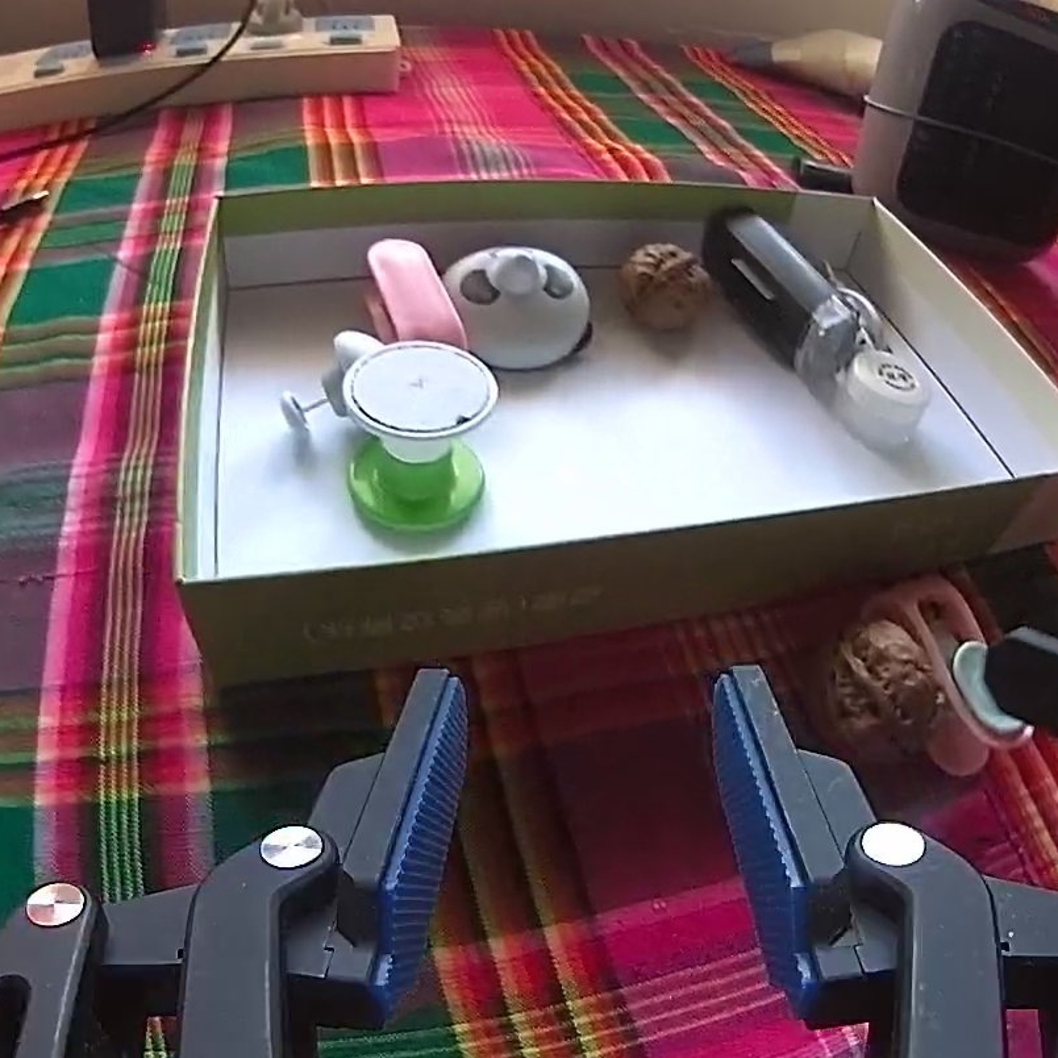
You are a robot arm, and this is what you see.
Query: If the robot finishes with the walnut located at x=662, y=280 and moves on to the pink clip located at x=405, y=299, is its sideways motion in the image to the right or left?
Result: Left
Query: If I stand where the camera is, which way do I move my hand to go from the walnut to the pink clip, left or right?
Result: Left
